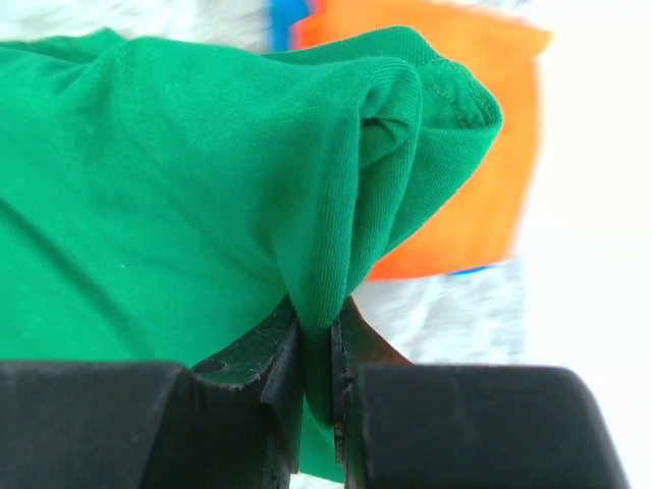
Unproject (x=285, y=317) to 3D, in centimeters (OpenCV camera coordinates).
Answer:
(-1.3, 2.0, 10.6)

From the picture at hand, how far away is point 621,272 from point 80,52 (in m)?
0.469

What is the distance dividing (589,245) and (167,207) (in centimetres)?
42.4

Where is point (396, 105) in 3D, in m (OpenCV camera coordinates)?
(0.015, -0.033, 0.097)

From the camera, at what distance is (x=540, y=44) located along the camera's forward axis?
30.8 cm

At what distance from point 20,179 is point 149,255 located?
0.211 ft

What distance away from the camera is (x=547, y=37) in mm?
307

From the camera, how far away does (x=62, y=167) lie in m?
0.152

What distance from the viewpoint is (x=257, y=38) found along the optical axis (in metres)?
0.282

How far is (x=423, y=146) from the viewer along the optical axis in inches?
4.23

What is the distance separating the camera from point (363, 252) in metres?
0.111

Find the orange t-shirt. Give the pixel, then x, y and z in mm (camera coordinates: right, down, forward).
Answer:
[489, 173], at (121, -54, 310)

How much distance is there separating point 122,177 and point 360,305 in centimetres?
22.8

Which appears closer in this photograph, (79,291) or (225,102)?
(225,102)

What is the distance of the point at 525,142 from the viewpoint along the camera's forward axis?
317 millimetres

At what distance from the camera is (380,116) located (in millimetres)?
98

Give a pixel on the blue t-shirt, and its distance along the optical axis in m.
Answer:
(287, 22), 0.283 m

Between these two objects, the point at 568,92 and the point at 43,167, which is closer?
the point at 43,167
